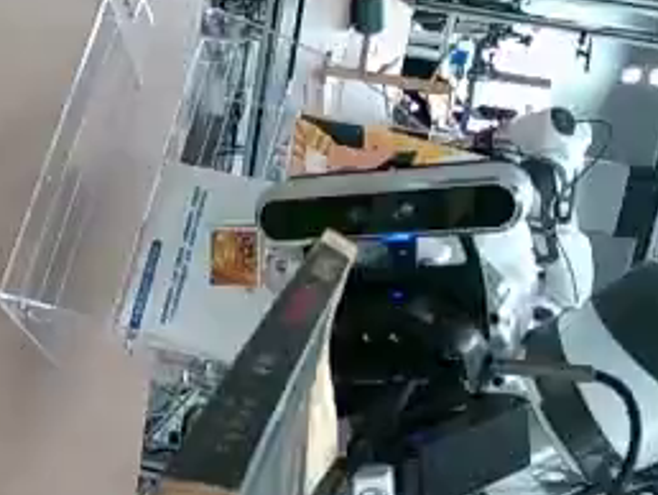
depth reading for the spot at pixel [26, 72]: 78 cm
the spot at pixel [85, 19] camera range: 88 cm
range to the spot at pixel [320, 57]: 214 cm
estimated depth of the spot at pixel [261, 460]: 13 cm
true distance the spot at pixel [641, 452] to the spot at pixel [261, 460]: 41 cm
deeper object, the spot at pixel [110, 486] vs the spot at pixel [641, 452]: the spot at pixel [110, 486]
